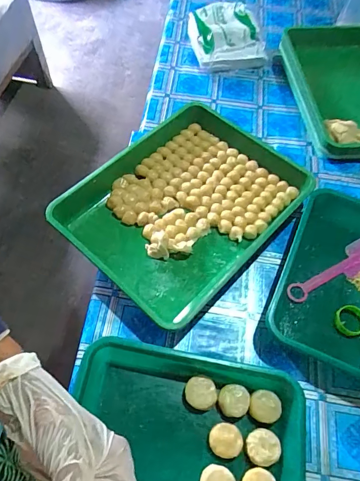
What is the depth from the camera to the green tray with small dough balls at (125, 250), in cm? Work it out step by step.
Opposite edges: (248, 132), (109, 279)
Physical span across the view ≈ 33.1 cm
Span in pixels = √((248 - 109)² + (279 - 132)²) = 202 px
Focal length ≈ 380 px
Depth = focal length × physical span / span in pixels = 380 × 33.1 / 202 = 62.3 cm
